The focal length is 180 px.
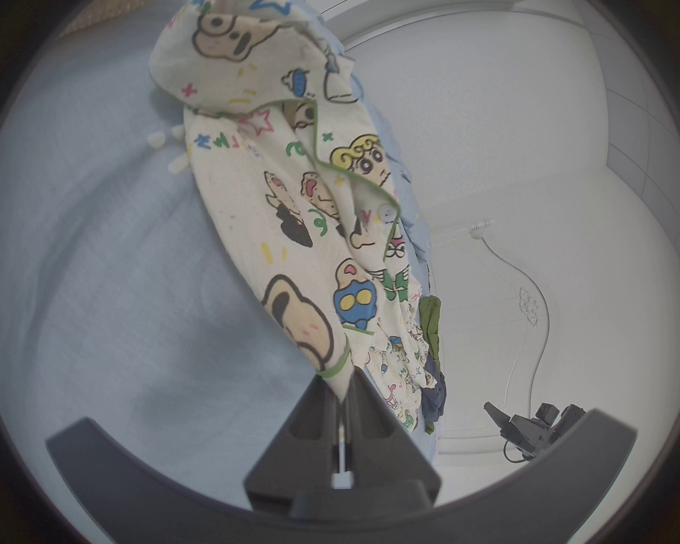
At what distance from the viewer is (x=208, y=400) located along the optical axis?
0.211 ft

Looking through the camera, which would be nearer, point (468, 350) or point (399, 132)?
point (468, 350)

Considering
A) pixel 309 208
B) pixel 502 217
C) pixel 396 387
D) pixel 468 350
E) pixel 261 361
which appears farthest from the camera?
pixel 502 217

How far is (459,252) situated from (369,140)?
1303 mm

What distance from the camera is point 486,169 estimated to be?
1253 millimetres

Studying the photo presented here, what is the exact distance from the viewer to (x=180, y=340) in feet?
0.205

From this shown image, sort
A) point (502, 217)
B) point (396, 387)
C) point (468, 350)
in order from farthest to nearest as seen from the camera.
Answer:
1. point (502, 217)
2. point (468, 350)
3. point (396, 387)

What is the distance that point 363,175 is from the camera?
0.387 ft

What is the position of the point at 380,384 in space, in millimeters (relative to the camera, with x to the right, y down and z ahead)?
(52, 144, 213)

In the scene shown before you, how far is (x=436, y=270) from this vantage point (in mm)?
1158

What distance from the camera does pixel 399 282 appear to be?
0.192m

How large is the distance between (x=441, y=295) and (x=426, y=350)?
708mm

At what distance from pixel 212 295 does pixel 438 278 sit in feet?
4.116

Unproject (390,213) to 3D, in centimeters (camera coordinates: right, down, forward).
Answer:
(4.4, -5.1, 15.1)

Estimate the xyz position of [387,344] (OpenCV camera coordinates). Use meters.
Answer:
(0.065, 0.097, 0.235)

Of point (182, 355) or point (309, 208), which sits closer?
point (182, 355)

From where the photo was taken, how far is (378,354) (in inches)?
8.73

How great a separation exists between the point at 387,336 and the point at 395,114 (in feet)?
5.294

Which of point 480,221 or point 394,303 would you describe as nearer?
point 394,303

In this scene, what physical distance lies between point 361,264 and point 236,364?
0.386 ft

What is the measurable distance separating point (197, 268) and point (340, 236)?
10.2cm

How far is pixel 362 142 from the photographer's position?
11.1cm

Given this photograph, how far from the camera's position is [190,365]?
6.3cm
